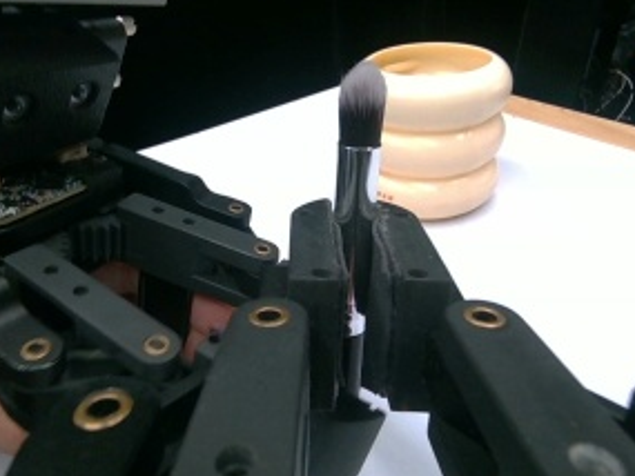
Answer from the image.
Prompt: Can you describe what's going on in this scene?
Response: A black robotic gripper is holding a small brush with dark bristles upright between its jaws. Behind it, a cream-colored, ringed container stands on a white surface. The background beyond the surface is mostly dark.

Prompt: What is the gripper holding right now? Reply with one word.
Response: Brush

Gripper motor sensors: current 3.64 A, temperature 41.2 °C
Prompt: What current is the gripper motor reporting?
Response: 3.64 A

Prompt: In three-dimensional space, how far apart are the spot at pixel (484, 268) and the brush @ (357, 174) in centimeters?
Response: approx. 20.4cm

